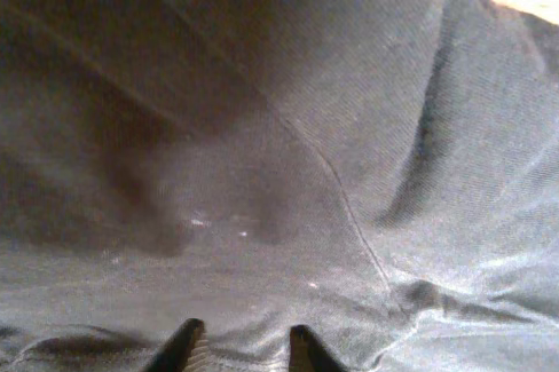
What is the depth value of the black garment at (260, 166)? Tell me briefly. Depth: 10 cm.
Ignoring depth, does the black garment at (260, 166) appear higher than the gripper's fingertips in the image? Yes.
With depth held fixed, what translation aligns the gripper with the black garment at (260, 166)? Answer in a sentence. Adjust 0 cm right and 4 cm up.
